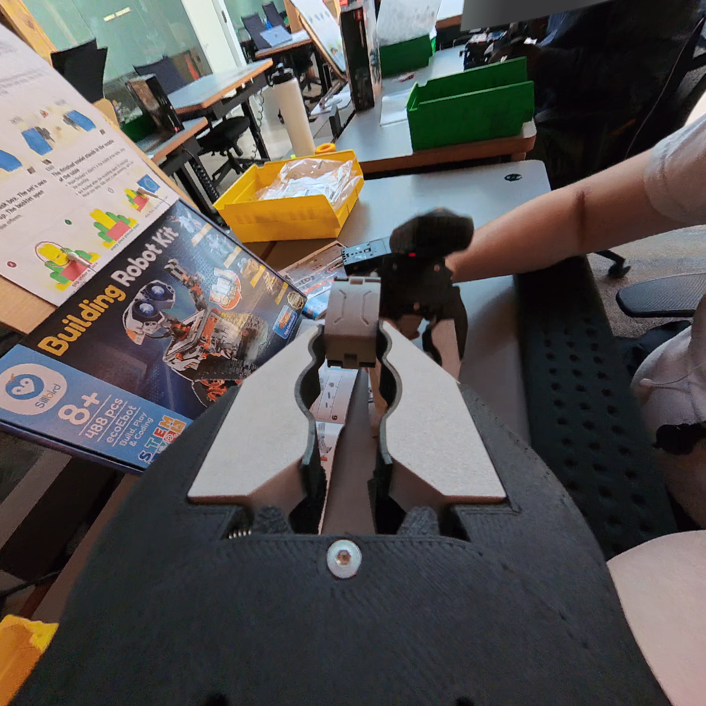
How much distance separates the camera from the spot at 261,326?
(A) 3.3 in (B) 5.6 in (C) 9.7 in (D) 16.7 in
D
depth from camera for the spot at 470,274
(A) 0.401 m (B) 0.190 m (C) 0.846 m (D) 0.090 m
A
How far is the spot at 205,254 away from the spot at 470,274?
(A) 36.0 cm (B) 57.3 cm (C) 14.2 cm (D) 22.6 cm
A
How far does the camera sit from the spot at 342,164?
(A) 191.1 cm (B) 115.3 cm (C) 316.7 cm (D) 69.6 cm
D
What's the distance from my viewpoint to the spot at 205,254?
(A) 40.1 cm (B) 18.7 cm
A
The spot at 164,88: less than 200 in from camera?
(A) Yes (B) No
A
